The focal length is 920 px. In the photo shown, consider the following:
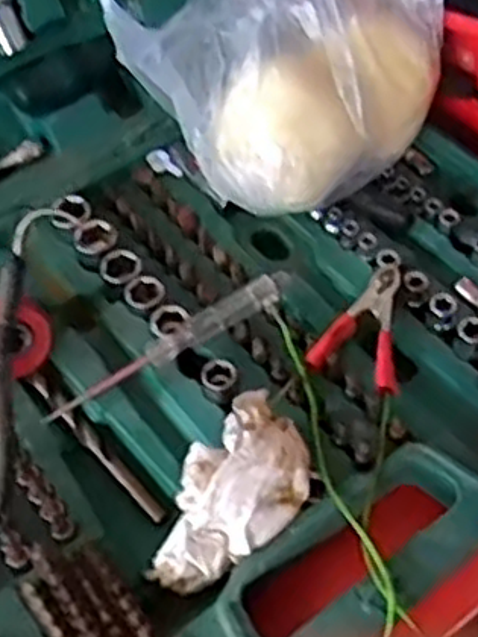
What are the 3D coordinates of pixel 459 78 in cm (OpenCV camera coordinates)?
(14.9, -16.3, 61.5)

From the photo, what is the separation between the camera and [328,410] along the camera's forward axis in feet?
1.593

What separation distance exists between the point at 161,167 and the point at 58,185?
6.5cm

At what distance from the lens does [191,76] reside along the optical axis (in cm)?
51.4

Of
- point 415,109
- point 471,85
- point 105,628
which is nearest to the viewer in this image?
point 105,628

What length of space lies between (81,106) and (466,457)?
0.319 metres

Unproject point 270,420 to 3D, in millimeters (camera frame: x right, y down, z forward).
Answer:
(15, 48, 441)

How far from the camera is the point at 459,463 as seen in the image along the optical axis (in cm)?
44.6

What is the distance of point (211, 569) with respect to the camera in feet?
1.423

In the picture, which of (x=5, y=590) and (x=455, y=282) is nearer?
(x=5, y=590)

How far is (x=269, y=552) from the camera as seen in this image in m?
0.424

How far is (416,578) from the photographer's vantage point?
1.358ft

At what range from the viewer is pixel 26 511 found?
435 mm

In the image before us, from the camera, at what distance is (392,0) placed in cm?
51.5

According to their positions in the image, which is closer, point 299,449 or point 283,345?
point 299,449

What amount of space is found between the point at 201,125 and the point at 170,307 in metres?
0.108

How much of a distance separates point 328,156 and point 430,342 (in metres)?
0.117

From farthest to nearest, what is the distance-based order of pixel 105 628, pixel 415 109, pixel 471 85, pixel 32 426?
1. pixel 471 85
2. pixel 415 109
3. pixel 32 426
4. pixel 105 628

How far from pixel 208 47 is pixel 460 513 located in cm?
27.8

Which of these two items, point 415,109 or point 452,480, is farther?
point 415,109

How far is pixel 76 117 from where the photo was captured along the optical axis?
1.903ft

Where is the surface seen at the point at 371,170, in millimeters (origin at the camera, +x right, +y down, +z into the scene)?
(77, -86, 532)

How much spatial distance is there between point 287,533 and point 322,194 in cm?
19.2
